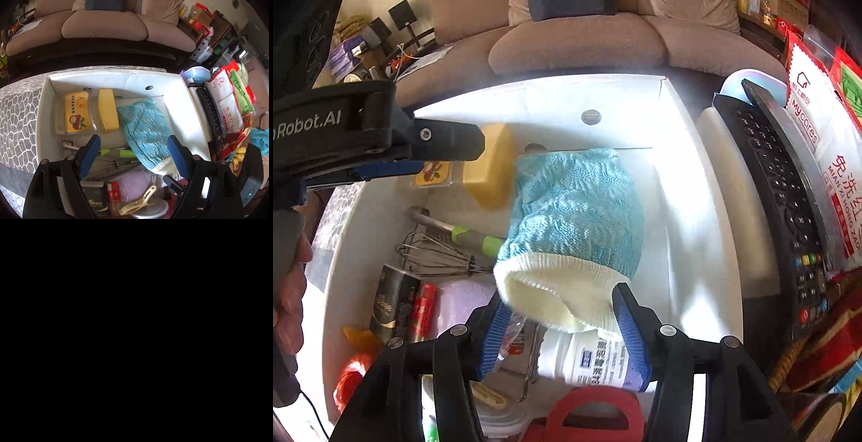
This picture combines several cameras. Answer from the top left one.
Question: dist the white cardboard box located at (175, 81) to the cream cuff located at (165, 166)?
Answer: 20.5 cm

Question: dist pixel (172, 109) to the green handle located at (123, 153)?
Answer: 18.2 cm

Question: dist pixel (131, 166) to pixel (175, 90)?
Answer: 21.9 cm

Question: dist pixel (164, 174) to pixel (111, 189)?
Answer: 10.4 cm

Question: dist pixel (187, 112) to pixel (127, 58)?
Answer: 84.6 cm

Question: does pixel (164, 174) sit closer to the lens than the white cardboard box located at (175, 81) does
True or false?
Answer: True

